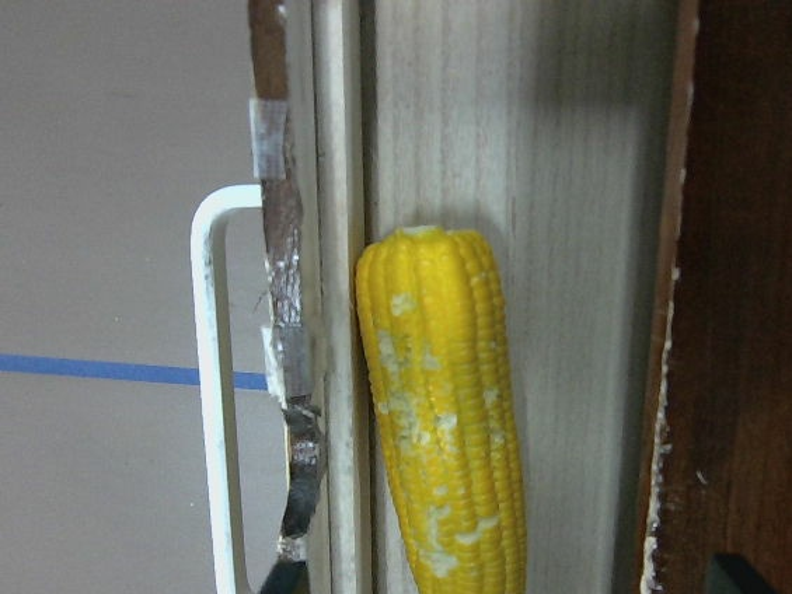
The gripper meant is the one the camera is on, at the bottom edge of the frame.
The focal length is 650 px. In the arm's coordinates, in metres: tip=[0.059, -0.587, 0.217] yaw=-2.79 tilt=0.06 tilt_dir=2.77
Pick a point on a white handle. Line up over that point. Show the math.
White handle: pixel (241, 196)
Spot straight below the gripper: (484, 488)
Gap right in the image ≈ -0.076 m
Gap up in the image ≈ 0.097 m
Image right, in the arm's axes = (cos(yaw), sin(yaw)) = (cos(-2.79), sin(-2.79)) = (-0.939, -0.344)
Image up, in the arm's axes = (-sin(yaw), cos(yaw)) = (0.344, -0.939)
Move = gap right · image right + gap up · image up = -0.076 · (-0.939, -0.344) + 0.097 · (0.344, -0.939) = (0.105, -0.065) m
Goal = tip + move = (0.059, -0.587) + (0.105, -0.065) = (0.164, -0.652) m
Distance to move = √(0.105² + (-0.065)²) = 0.123 m
Already lined up (within 0.02 m)? 0.123 ≥ 0.02, so no
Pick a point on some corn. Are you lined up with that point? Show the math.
Corn: pixel (428, 290)
Spot straight below the gripper: (484, 488)
Gap right in the image ≈ -0.016 m
Gap up in the image ≈ 0.067 m
Image right, in the arm's axes = (cos(yaw), sin(yaw)) = (cos(-2.79), sin(-2.79)) = (-0.939, -0.344)
Image up, in the arm's axes = (-sin(yaw), cos(yaw)) = (0.344, -0.939)
Move = gap right · image right + gap up · image up = -0.016 · (-0.939, -0.344) + 0.067 · (0.344, -0.939) = (0.038, -0.057) m
Goal = tip + move = (0.059, -0.587) + (0.038, -0.057) = (0.097, -0.644) m
Distance to move = √(0.038² + (-0.057)²) = 0.069 m
Lined up (within 0.02 m)? 0.069 ≥ 0.02, so no
